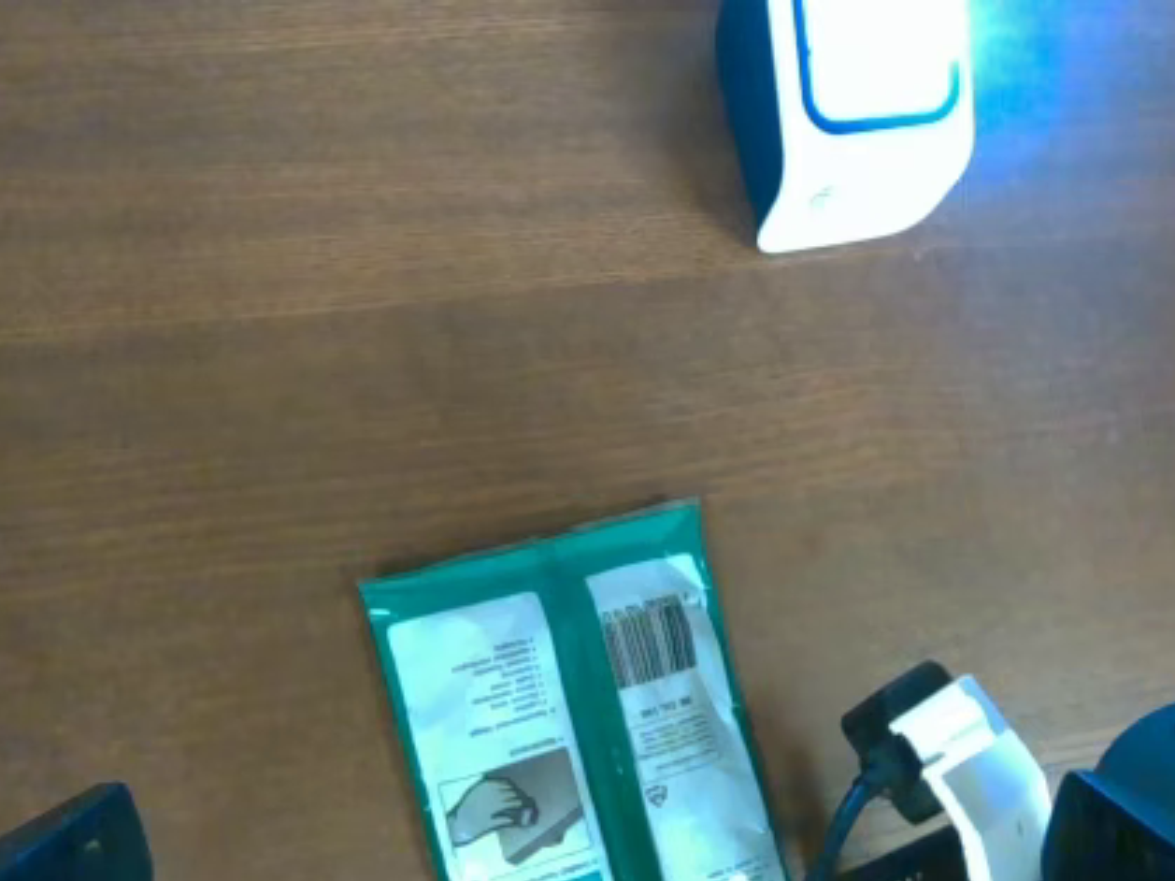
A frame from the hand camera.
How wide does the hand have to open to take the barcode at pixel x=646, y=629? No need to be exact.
about 35 millimetres
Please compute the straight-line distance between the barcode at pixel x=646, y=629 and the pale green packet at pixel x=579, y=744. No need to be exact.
about 53 millimetres
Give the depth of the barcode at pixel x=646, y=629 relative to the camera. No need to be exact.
about 371 millimetres
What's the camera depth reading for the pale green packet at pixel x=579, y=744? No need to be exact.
about 355 millimetres
